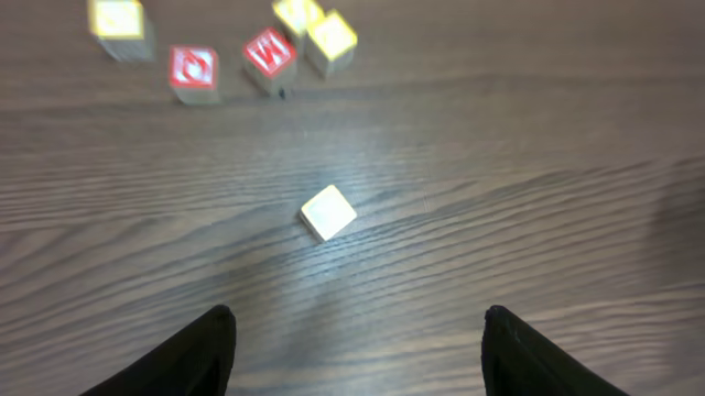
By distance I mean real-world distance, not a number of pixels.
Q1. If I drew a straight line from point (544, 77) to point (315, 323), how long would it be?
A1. 12.2 inches or so.

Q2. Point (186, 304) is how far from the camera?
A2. Roughly 10.0 inches from the viewpoint.

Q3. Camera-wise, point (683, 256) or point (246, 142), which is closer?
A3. Point (246, 142) is closer to the camera.

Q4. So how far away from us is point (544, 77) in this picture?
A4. Close to 13.5 inches.

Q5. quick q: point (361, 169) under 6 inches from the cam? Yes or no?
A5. no

